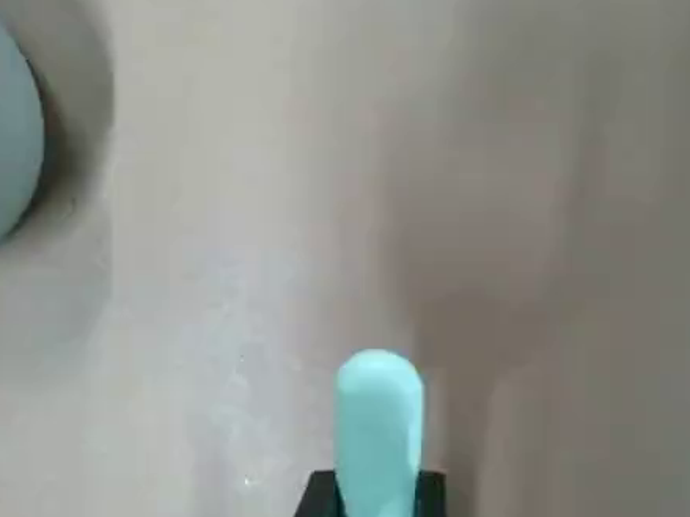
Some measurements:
| closest between the green spoon near x=378, y=473 and point x=113, y=212 | the green spoon near x=378, y=473 |
| point x=90, y=313 camera range | 0.234 m |
| Distance (the green spoon near x=378, y=473, point x=561, y=428) | 0.098 m |
